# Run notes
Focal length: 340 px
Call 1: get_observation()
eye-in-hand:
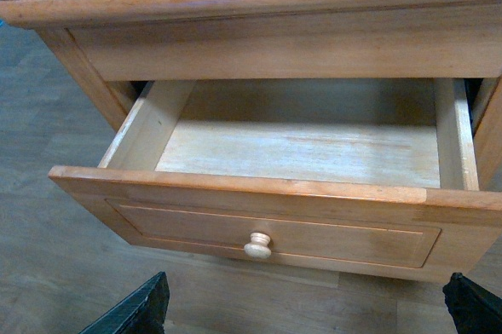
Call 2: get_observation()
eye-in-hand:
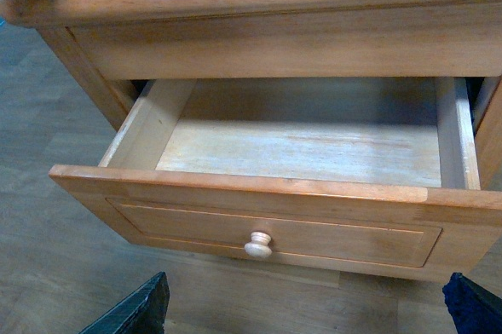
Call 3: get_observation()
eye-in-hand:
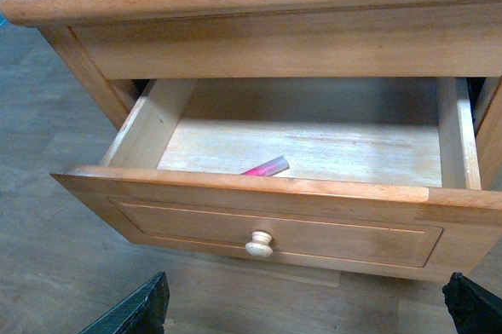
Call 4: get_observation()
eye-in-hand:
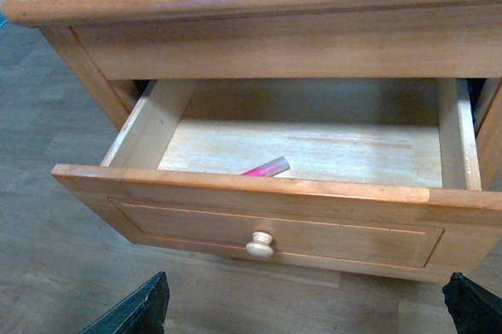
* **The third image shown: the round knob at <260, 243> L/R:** left
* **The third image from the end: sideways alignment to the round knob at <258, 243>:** left: 22 mm
